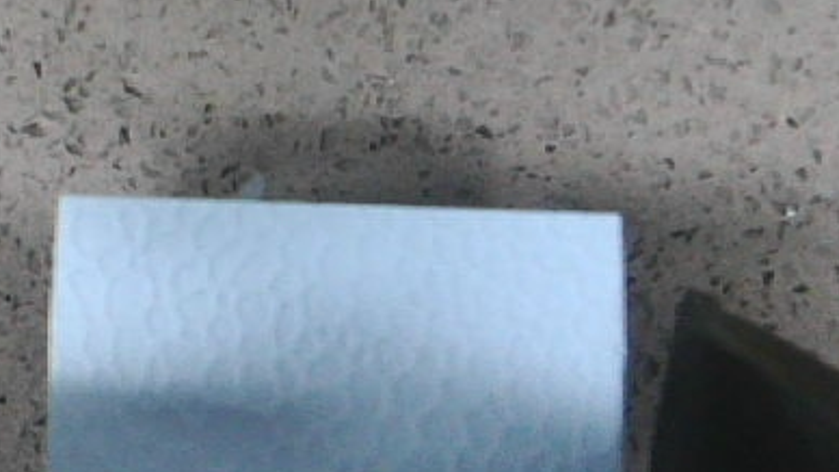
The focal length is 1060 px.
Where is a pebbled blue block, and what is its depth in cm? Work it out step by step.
Location: (336, 423)
Edges: (51, 453), (619, 468)
Apparent span = sqrt((619 - 51)^2 + (468 - 453)^2) = 568 px
True span ≈ 5.7 cm
Distance = focal length * true span / apparent span = 1060 * 5.7 / 568 = 10.6 cm
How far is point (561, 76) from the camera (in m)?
0.177
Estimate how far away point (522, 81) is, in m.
0.177
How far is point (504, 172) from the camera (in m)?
0.174
